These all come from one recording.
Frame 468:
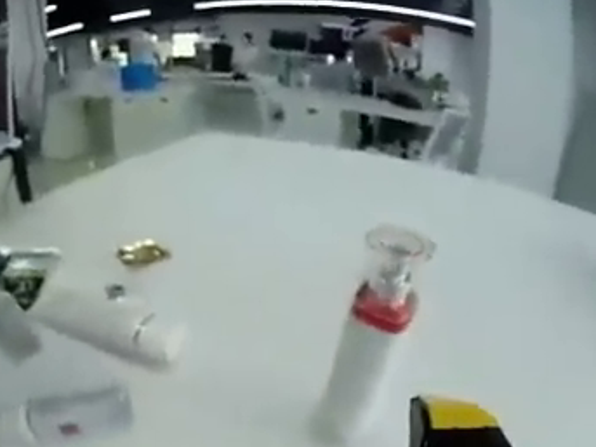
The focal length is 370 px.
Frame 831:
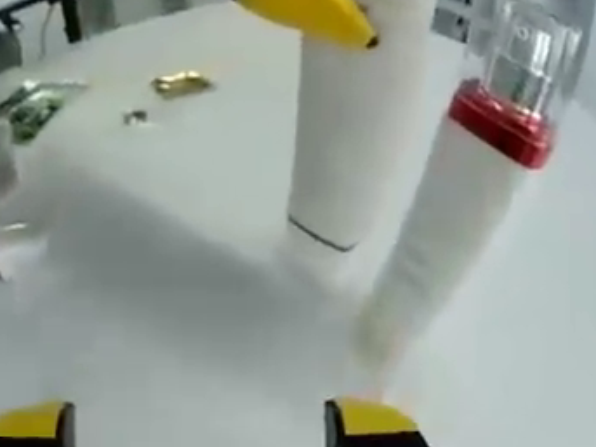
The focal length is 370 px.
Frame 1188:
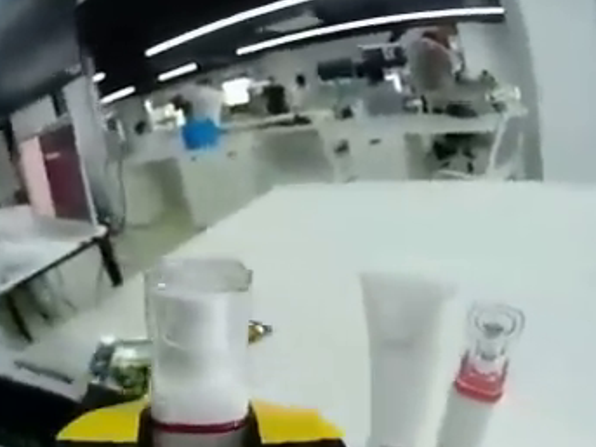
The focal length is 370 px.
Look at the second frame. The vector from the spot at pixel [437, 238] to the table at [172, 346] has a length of 13.0 cm.
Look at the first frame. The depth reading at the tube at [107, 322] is 33.7 cm.
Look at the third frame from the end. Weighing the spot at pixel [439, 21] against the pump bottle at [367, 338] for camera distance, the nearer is the pump bottle at [367, 338].
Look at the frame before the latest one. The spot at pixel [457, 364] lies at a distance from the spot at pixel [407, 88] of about 14.4 cm.
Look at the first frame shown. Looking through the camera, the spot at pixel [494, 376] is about 33.5 cm away.
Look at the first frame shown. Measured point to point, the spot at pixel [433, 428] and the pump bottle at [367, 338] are 12.5 cm apart.
